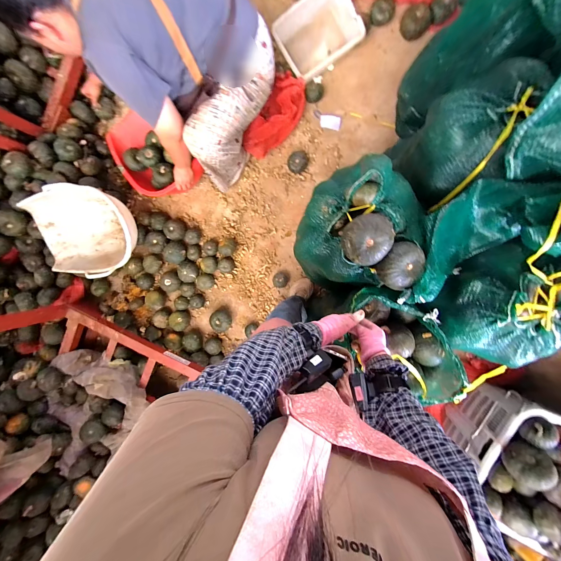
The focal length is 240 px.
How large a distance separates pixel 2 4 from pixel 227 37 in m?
0.525

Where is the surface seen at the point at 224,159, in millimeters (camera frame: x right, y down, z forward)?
(-205, -446, 881)

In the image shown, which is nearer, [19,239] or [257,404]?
[257,404]

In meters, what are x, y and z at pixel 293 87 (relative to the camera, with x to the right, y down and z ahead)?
(0.054, -0.811, 1.003)

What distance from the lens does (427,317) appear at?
0.571 meters

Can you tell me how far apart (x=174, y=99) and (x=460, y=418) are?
163.9 centimetres

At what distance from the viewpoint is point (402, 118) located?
0.956 m

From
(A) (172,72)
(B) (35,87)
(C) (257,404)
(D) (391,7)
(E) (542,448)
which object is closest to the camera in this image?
(C) (257,404)

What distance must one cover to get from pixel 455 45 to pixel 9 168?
1.625 m

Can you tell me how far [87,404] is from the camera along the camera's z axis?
118.1cm

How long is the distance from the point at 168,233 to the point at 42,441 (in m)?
1.166

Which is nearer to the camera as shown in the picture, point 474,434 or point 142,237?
point 474,434

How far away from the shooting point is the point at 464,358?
3.749 ft

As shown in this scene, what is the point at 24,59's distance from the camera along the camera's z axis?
3.205 feet

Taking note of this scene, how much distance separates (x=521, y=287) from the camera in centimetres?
55.7

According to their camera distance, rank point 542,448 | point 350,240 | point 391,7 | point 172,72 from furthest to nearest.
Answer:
point 391,7
point 542,448
point 172,72
point 350,240

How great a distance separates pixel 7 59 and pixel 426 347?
185.1 centimetres

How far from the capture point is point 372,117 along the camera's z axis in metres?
1.049

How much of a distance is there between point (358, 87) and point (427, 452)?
1.299m

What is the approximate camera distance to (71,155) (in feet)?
3.435

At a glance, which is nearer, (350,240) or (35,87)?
(350,240)

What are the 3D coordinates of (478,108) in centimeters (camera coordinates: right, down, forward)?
(43.7, -37.8, 52.7)

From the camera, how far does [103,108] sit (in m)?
1.126
